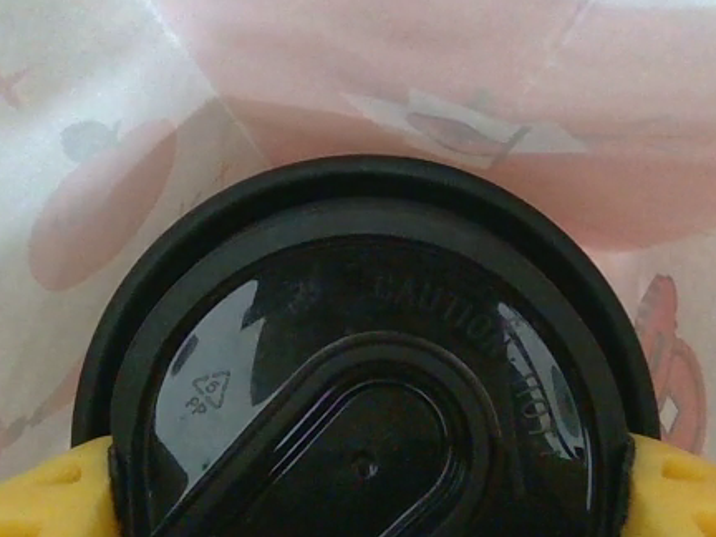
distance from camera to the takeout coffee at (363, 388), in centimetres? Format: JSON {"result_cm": 8.5}
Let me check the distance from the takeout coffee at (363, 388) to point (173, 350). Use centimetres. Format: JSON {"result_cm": 2.5}
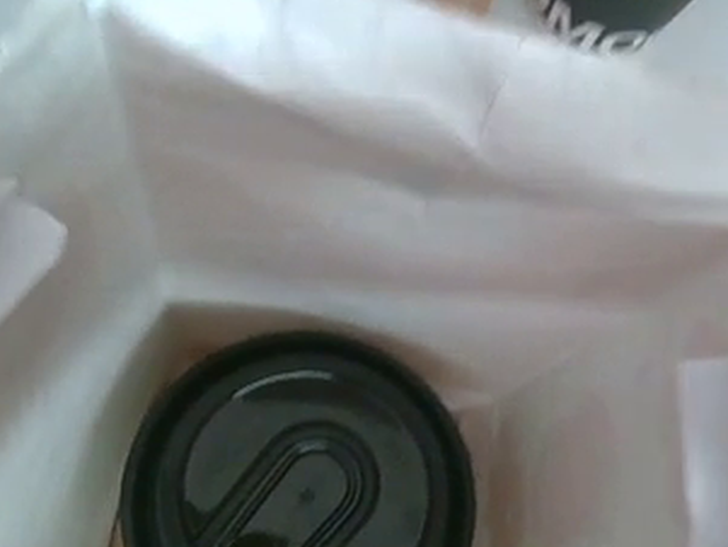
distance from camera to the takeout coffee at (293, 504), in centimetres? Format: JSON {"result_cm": 22.8}
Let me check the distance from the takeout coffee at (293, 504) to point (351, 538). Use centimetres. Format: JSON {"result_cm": 1.6}
